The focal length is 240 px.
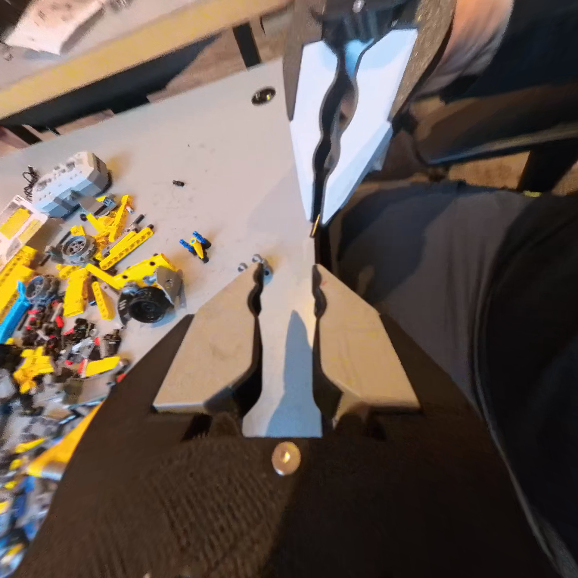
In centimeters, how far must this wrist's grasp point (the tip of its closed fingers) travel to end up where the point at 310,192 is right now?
4.9

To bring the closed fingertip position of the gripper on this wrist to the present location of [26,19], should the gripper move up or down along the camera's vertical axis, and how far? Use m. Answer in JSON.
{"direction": "up", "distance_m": 0.419}

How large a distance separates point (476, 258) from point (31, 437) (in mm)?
481

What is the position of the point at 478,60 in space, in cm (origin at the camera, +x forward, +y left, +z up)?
(17.6, -13.7, 16.5)

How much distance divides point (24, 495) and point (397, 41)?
0.436 metres

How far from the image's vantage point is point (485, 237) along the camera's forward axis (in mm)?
263

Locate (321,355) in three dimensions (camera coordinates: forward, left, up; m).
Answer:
(0.077, -0.010, -0.021)

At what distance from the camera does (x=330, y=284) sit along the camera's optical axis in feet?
0.366

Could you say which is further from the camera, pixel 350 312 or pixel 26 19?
pixel 26 19

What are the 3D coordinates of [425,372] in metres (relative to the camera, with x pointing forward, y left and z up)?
(0.072, -0.041, -0.025)

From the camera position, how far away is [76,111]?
46.5 cm

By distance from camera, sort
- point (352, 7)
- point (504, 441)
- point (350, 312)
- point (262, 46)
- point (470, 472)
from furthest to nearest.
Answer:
point (262, 46) → point (504, 441) → point (352, 7) → point (350, 312) → point (470, 472)

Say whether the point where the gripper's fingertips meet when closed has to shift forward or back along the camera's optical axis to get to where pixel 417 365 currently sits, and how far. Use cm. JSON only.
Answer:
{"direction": "back", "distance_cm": 7.8}

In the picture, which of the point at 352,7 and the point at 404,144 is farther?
the point at 404,144

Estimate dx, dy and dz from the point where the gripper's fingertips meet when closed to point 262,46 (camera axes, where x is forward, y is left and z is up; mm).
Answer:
(1325, 162, 1462)

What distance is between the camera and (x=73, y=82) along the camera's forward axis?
0.383 metres

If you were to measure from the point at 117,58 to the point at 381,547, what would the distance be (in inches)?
21.95

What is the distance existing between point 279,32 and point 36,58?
401 millimetres

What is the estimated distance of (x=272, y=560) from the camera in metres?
0.038

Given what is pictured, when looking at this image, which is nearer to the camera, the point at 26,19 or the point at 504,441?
the point at 504,441

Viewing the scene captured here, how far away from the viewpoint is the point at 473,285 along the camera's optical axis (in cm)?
25.2

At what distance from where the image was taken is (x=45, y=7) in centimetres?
37.5

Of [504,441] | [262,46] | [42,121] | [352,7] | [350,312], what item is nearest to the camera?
[350,312]

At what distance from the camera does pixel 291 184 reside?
0.857 ft

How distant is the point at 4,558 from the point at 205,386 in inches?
12.18

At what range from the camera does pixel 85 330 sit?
0.263 m

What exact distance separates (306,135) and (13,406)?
0.381m
